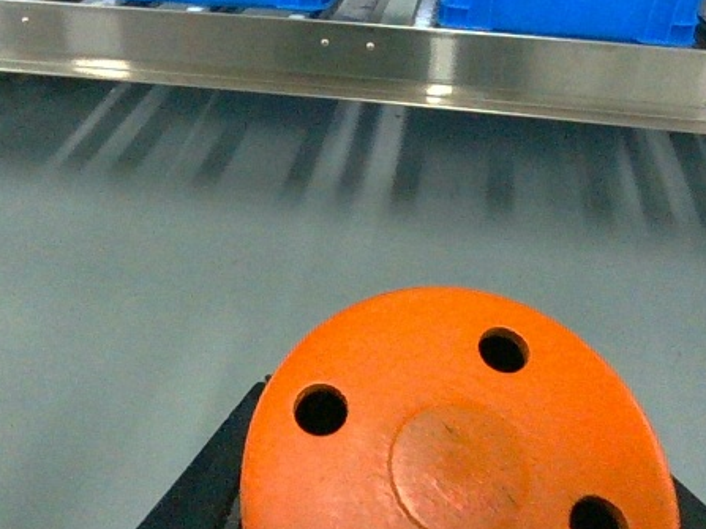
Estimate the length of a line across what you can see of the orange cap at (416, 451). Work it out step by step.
Physical size ≈ 4.6 cm
Endpoints: (245, 451), (660, 451)
Size in pixels = 660 − 245 = 415 px
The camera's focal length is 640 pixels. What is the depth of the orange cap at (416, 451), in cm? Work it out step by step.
Distance = focal length × physical size / size in pixels = 640 × 4.6 / 415 = 7.1 cm
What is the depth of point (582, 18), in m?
0.77
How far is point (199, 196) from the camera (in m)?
1.11
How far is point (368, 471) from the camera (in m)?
0.07
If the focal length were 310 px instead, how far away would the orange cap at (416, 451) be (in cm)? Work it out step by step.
Distance = focal length × physical size / size in pixels = 310 × 4.6 / 415 = 3.4 cm
